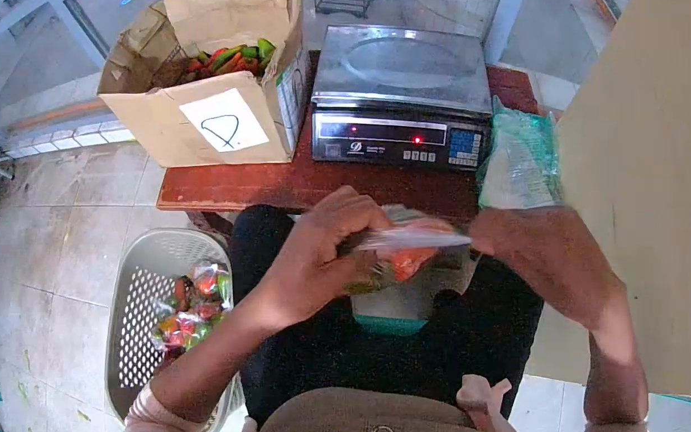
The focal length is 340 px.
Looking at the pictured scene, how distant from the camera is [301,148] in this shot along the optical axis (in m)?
0.698

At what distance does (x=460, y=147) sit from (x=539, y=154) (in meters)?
0.190

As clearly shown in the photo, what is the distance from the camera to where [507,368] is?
48.2cm

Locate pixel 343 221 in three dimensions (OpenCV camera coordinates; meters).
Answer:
(-0.001, 0.005, 0.262)

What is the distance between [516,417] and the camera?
32.89 inches

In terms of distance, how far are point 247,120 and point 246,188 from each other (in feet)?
0.573

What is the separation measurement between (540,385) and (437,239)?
97.9 cm

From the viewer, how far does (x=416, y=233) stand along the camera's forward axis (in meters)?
0.260

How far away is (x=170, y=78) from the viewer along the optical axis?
729 millimetres

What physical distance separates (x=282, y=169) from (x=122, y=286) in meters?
0.448

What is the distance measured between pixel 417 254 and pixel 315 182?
38.9 cm

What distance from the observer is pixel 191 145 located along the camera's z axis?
0.642 meters

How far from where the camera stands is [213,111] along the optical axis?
1.671 ft

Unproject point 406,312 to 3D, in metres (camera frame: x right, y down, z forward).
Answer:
(0.095, 0.149, 0.510)

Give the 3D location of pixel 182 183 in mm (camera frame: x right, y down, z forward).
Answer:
(-361, -78, 700)

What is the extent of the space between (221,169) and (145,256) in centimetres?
27.4

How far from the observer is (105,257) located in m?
1.102

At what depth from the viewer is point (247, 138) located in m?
0.588
